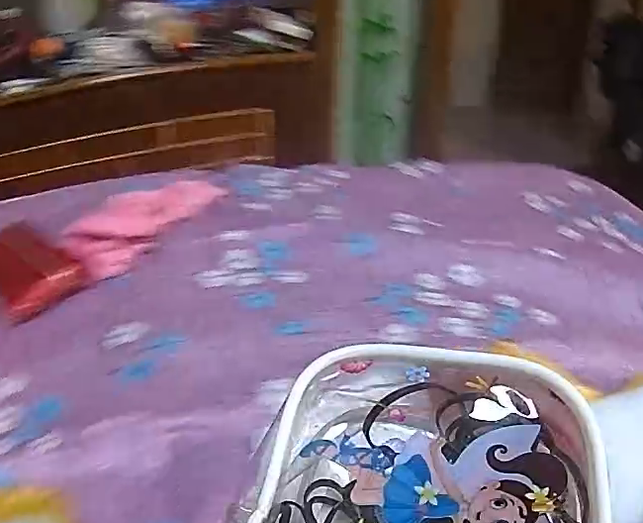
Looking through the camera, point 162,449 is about 0.307 metres away.
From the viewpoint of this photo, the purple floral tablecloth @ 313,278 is 0.490 metres away.
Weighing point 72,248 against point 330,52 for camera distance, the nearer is point 72,248.
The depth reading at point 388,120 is 1.455 metres.
